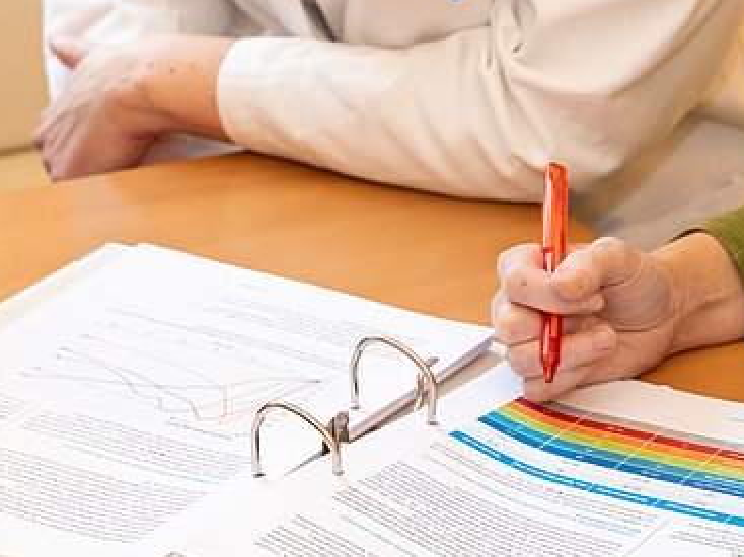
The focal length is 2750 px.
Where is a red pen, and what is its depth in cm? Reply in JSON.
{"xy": [552, 260], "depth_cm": 136.8}
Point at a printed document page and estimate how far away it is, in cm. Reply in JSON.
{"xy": [548, 537], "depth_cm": 121.5}
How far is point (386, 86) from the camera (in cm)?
161.5
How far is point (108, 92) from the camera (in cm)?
169.1
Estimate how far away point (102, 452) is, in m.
1.297
